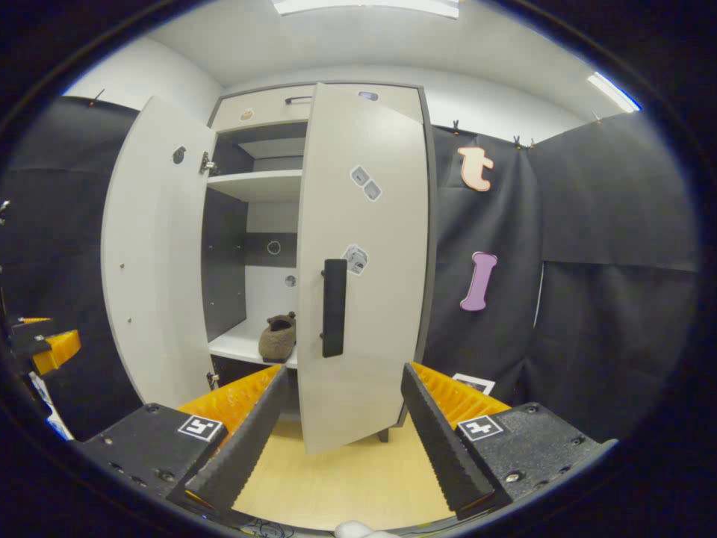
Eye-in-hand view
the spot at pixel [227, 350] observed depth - 48cm
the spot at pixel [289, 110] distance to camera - 41cm
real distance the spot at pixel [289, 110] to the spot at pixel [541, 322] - 140cm
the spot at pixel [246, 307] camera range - 72cm
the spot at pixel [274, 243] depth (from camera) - 71cm
